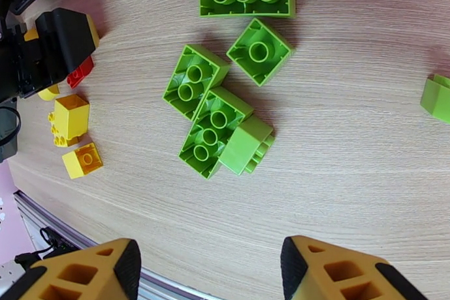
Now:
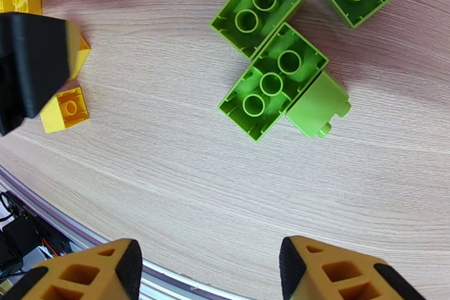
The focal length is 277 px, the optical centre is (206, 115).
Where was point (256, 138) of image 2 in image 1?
[206, 177]
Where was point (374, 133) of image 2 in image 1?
[308, 163]
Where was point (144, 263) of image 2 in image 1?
[158, 277]
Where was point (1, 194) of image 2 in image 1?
[41, 230]
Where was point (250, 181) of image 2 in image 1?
[219, 207]
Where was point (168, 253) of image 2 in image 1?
[174, 269]
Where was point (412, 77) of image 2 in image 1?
[335, 111]
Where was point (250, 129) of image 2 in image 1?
[202, 170]
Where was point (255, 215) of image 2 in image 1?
[228, 234]
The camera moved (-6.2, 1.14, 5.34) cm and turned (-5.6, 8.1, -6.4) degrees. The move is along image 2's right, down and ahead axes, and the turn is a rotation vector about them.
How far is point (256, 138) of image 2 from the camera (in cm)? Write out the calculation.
In image 1: (206, 177)
Lens distortion: small
Without the rotation = (206, 177) rotated by (5.6, -8.1, 6.4) degrees = (162, 147)
Disparity in x = 162 - 256 = -94 px
Pixels from centre = 162 - 206 = -44 px
Depth = (focal length × move right - pixels from centre × move ahead) / disparity = (277 × (-6.2) - (-44) × 5.34) / (-94) = (-1717.4 - (-234.96)) / (-94) = -1482.44 / (-94) = 15.8 cm
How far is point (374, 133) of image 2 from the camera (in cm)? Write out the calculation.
In image 1: (308, 163)
Lens distortion: too large to triangulate
Depth by eye ≈ 14.9 cm
